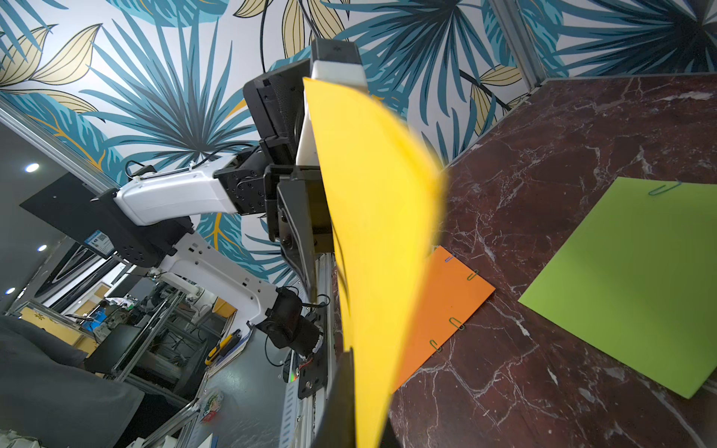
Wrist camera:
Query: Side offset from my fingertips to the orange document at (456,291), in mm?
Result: right: 166 millimetres
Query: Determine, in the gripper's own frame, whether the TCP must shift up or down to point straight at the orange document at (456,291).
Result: down
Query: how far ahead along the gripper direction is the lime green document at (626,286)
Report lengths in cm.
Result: 15.0 centimetres
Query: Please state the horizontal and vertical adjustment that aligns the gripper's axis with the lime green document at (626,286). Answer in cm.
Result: right: 29.0 centimetres / down: 9.0 centimetres
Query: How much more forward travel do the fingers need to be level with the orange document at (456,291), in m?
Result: 0.254 metres
